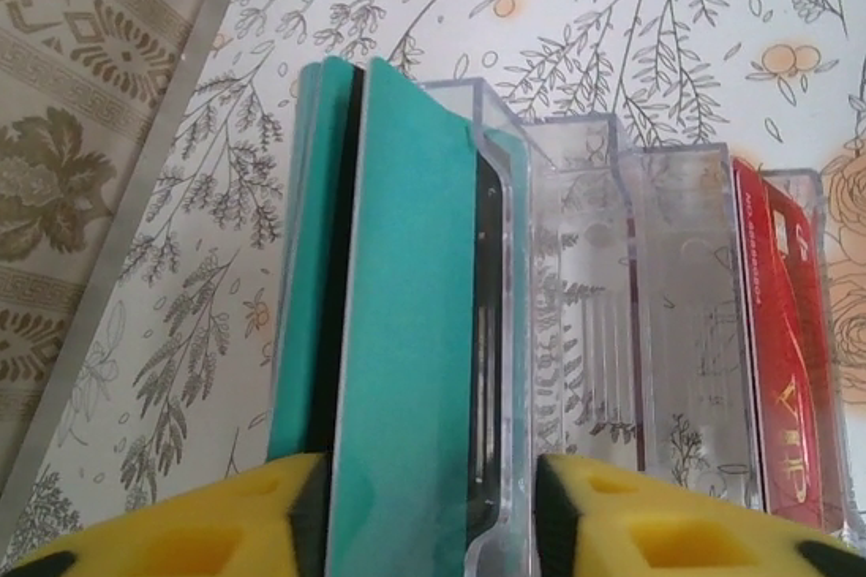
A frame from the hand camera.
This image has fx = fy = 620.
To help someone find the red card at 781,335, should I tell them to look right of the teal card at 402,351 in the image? yes
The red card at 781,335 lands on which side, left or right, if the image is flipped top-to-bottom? right
